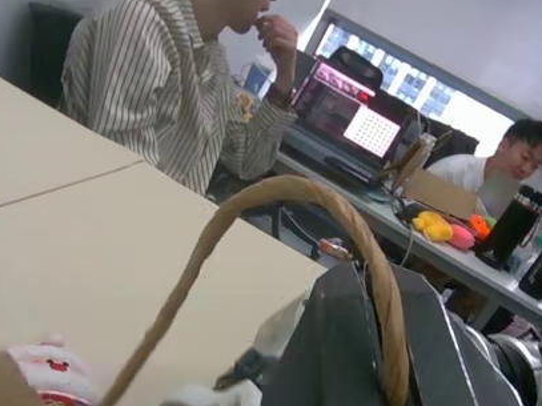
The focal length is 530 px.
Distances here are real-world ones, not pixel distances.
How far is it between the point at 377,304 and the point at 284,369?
15 millimetres

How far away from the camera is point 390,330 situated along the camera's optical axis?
6.4 cm

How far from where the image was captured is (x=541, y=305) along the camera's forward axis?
1100 mm

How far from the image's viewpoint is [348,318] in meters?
0.067

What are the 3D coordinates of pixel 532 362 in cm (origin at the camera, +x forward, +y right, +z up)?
(29.8, 15.7, -9.6)

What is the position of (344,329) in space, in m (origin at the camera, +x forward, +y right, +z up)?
(0.066, 0.009, -0.016)

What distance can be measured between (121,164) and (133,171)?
0.057 ft

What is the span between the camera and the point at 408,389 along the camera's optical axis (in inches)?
2.37

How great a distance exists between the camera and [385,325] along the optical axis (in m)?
0.065

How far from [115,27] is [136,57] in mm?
67

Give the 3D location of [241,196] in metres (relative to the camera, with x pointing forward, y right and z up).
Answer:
(0.102, -0.006, 0.001)

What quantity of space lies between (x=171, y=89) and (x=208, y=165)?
20.6 centimetres

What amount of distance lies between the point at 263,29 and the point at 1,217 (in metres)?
0.694

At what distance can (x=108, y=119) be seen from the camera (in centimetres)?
99.0

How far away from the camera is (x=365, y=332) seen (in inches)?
2.60

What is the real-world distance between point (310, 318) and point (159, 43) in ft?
3.392

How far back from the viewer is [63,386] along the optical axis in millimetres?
289

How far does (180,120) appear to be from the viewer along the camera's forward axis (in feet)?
3.761
